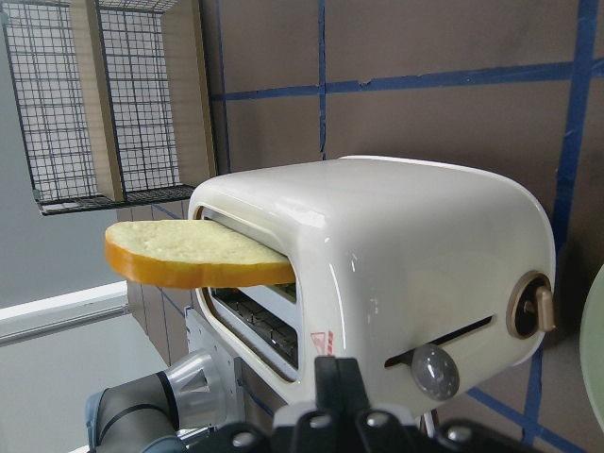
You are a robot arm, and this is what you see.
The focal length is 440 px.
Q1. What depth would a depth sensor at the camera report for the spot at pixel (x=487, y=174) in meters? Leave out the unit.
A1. 0.29

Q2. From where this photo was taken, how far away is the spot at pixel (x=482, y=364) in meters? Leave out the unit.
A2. 0.23

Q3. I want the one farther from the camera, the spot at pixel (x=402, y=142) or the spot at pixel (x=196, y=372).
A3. spot at pixel (x=196, y=372)

